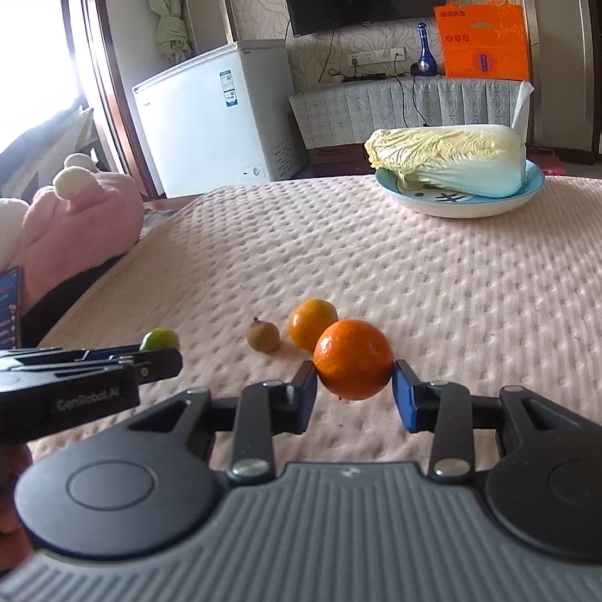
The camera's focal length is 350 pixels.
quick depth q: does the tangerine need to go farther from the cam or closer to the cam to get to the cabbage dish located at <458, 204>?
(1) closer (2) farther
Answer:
2
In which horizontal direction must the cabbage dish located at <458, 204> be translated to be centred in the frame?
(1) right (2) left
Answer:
2
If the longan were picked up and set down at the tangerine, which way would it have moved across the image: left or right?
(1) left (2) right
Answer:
2
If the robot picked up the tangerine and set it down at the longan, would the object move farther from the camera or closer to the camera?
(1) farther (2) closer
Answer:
1
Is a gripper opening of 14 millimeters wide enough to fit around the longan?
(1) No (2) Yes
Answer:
1
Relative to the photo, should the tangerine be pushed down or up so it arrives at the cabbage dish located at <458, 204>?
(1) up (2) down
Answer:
1
